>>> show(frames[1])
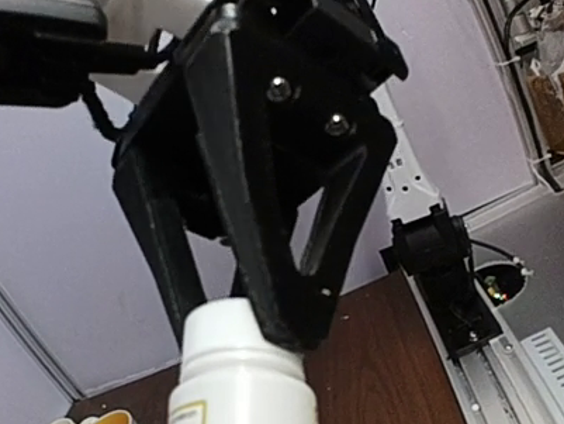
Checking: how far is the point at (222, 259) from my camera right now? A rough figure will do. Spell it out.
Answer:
twenty-five inches
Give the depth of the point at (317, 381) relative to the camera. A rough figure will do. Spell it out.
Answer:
twenty-three inches
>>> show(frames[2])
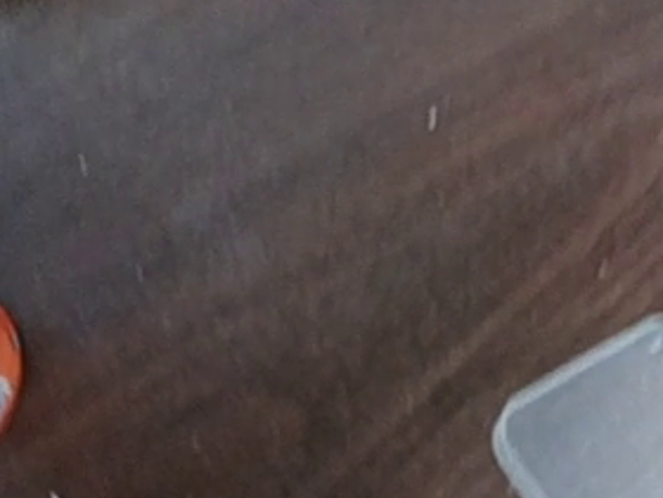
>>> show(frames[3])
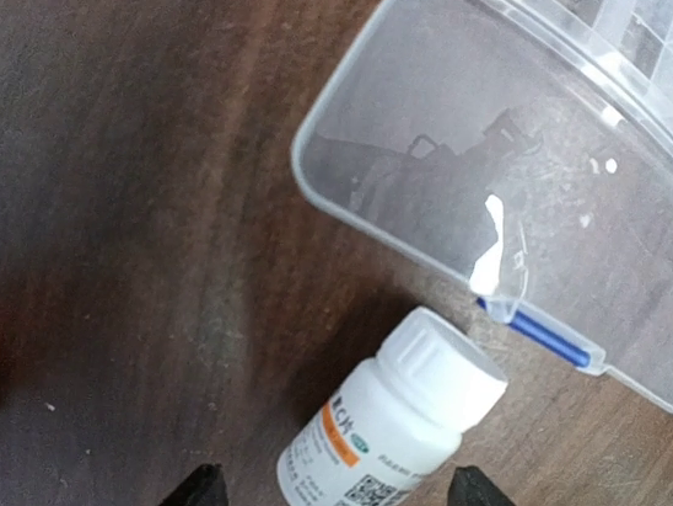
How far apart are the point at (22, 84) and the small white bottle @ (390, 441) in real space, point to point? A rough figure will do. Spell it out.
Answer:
six inches
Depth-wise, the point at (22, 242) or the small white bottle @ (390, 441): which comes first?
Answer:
the small white bottle @ (390, 441)
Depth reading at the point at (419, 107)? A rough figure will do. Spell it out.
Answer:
four inches
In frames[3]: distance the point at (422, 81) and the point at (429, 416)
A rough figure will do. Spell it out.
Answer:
three inches
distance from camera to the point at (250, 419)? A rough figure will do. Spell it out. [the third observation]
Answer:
five inches
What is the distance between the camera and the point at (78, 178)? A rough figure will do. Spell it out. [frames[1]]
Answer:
thirty inches
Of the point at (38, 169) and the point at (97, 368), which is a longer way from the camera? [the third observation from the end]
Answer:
the point at (97, 368)
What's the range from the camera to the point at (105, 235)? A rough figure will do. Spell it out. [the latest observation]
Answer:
four inches
